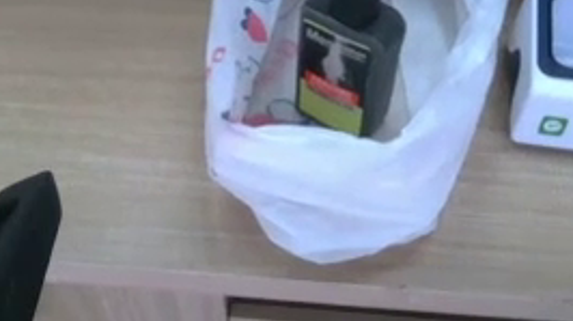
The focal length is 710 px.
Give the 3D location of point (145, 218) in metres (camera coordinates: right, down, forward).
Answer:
(-0.095, 0.040, 0.471)

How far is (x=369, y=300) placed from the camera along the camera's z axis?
1.496 feet

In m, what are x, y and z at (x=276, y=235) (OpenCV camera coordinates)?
(-0.008, 0.047, 0.434)

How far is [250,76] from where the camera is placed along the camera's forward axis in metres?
0.489

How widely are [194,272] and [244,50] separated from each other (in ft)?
0.495

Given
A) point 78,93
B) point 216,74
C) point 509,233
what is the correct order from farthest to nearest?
1. point 78,93
2. point 509,233
3. point 216,74

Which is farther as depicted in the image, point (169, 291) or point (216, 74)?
point (169, 291)

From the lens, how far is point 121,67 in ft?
1.830

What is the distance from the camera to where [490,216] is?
1.592 ft

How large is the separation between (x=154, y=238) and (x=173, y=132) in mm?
90

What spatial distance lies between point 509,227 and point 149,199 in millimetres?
240

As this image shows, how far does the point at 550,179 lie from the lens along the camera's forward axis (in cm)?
50.8

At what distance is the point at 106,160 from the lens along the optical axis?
50.0 centimetres

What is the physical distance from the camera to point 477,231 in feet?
1.565

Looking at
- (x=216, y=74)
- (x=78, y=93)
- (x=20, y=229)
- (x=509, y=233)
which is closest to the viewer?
(x=20, y=229)

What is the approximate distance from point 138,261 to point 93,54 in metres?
0.194

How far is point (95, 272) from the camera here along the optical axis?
0.454m

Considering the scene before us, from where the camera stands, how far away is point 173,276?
1.476 ft

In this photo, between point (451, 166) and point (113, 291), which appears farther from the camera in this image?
point (113, 291)

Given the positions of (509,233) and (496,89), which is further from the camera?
(496,89)

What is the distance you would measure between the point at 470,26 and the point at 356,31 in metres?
0.122

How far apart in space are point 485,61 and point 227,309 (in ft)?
0.840

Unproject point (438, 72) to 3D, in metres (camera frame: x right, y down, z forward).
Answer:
(0.112, -0.064, 0.553)
